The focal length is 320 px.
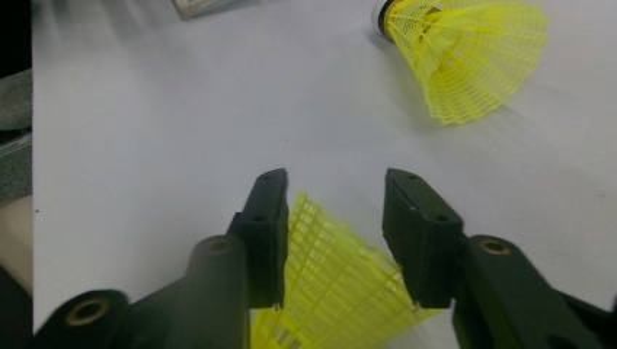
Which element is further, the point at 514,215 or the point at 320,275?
the point at 514,215

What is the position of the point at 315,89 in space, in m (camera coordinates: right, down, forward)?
(0.005, -0.056, 0.208)

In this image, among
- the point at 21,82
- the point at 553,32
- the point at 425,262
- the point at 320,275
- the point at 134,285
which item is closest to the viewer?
the point at 425,262

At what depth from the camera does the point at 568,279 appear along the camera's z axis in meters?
0.13

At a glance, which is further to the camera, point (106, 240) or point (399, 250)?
point (106, 240)

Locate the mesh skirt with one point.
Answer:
(335, 284)

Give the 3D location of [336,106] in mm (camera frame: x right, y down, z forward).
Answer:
(18, -42, 198)

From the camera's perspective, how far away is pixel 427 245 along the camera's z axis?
2.88 inches

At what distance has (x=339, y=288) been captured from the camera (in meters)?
0.11

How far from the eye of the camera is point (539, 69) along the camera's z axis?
0.653 feet

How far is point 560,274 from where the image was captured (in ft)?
0.44

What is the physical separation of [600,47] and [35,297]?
0.35 metres

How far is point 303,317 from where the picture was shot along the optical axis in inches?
4.48

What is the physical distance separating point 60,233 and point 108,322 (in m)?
0.15

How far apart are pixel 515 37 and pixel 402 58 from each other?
0.221 ft

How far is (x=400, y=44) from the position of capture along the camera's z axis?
0.20m

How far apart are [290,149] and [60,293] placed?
133mm

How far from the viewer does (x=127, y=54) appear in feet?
0.82
